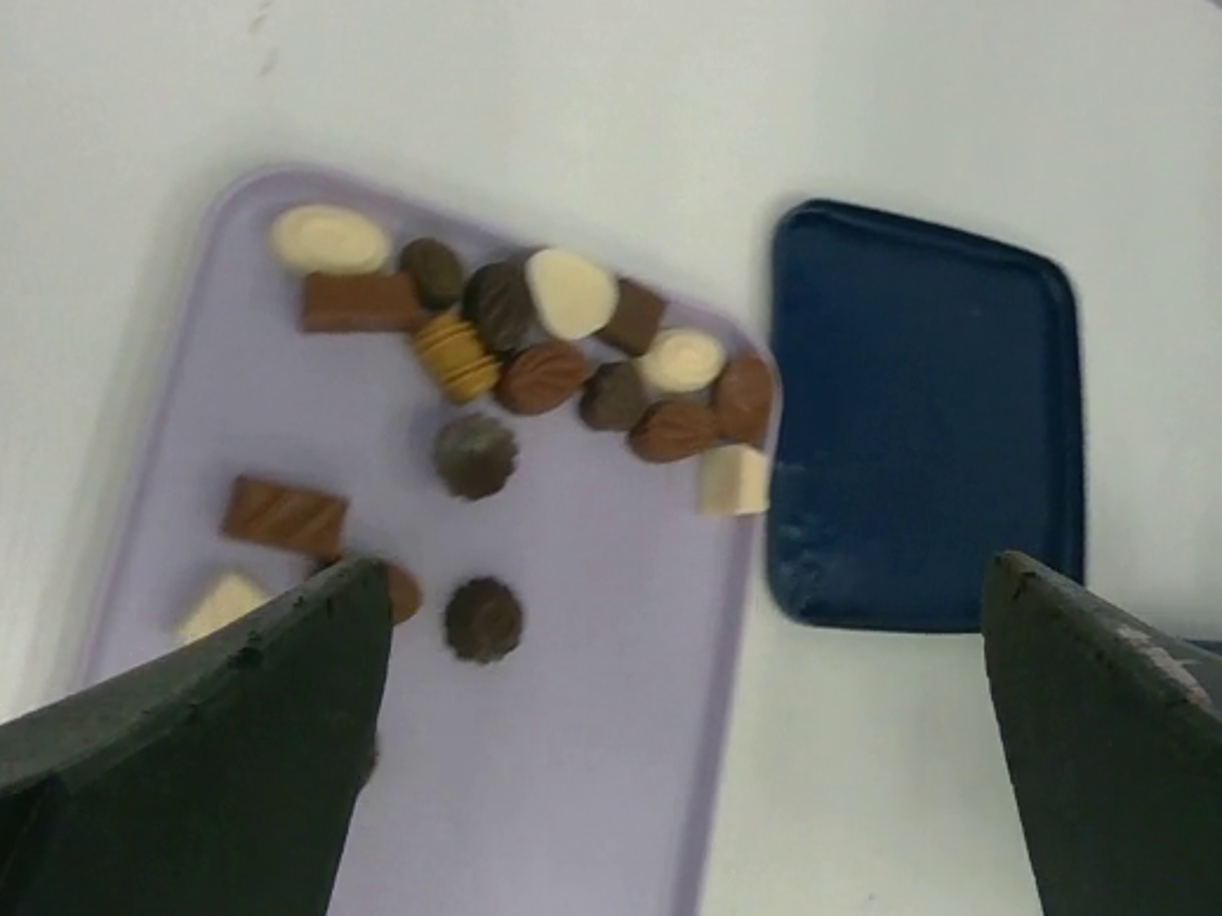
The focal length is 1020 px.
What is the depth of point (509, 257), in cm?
37.0
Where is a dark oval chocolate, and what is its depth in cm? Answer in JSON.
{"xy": [676, 434], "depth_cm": 38.5}
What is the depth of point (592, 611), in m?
0.378
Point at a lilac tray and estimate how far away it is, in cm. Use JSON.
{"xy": [516, 886], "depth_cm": 35.3}
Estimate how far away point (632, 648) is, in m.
0.385
